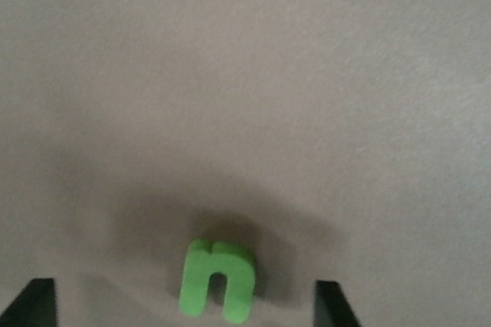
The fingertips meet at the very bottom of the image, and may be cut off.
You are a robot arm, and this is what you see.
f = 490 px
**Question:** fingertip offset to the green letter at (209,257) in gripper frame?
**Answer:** 0.3 inches right, 0.9 inches up and 0.4 inches back to reach the green letter at (209,257).

